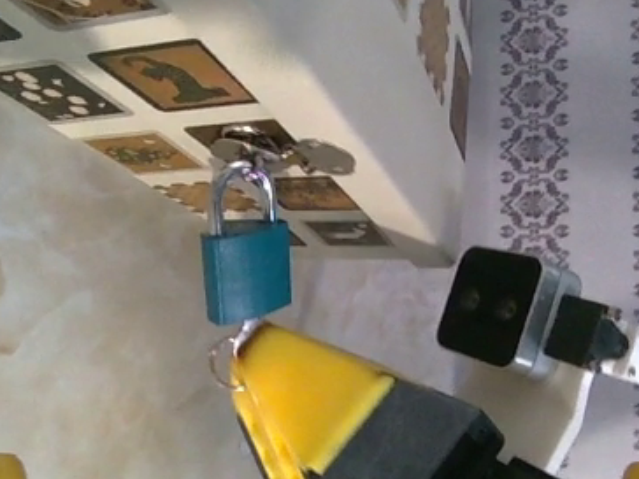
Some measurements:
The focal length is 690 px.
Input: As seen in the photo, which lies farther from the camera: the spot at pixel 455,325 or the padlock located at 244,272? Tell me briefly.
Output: Looks like the spot at pixel 455,325.
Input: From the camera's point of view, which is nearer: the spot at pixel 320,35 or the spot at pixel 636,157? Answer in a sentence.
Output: That would be the spot at pixel 320,35.
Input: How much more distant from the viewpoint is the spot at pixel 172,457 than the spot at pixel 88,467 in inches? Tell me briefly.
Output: Just about 1.6 inches.
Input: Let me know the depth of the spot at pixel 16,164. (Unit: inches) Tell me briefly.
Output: Around 6.9 inches.
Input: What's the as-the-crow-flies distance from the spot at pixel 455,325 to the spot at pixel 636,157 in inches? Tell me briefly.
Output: About 21.2 inches, straight-line.
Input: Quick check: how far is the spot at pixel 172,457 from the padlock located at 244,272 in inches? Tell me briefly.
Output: Around 3.7 inches.
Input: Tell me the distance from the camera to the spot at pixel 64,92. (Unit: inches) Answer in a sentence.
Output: The depth is 6.2 inches.
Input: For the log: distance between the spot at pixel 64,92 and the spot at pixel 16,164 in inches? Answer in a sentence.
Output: That's roughly 1.1 inches.
